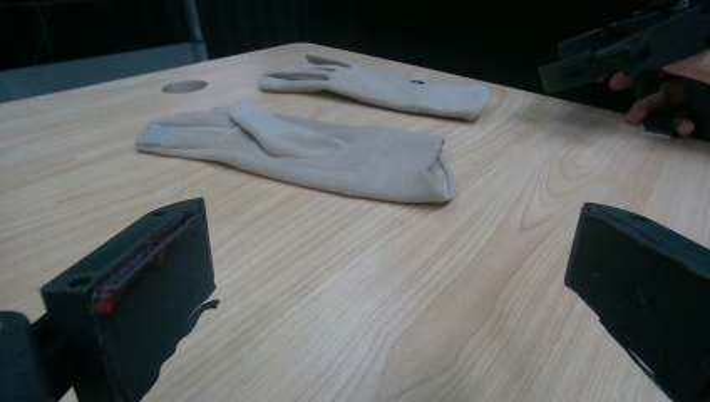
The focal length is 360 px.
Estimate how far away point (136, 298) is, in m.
0.062
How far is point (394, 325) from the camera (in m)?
0.154
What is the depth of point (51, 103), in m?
0.372
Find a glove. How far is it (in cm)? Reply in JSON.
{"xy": [444, 99], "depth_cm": 34.3}
